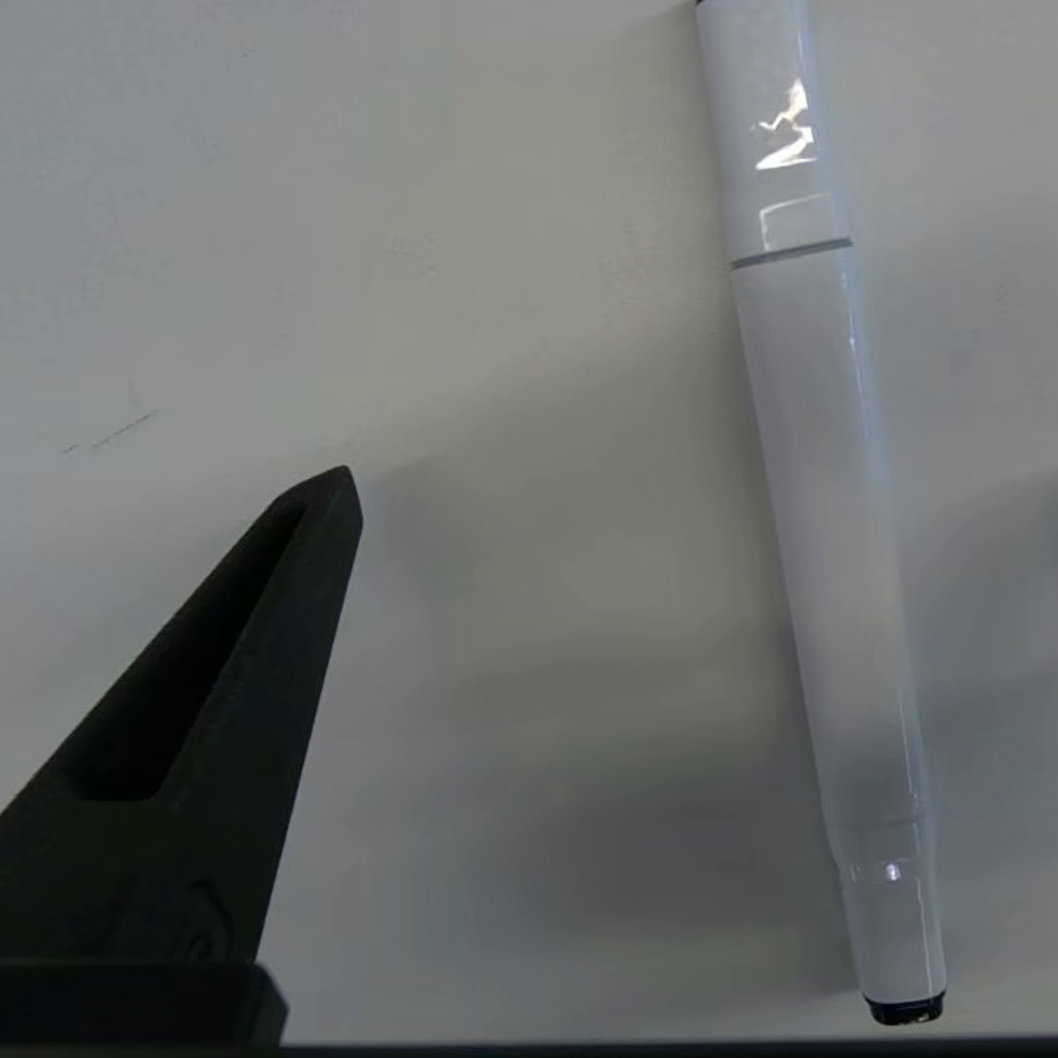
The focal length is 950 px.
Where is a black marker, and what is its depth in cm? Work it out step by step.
Position in the image: (828, 559)
Endpoints: (773, 517), (890, 498)
Apparent size = √((890 - 773)² + (517 - 498)²) = 119 px
True size ≈ 1.7 cm
Depth = focal length · true size / apparent size = 950 · 1.7 / 119 = 13.6 cm
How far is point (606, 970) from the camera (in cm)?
16.1
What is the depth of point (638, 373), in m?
0.14
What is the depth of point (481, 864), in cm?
15.9
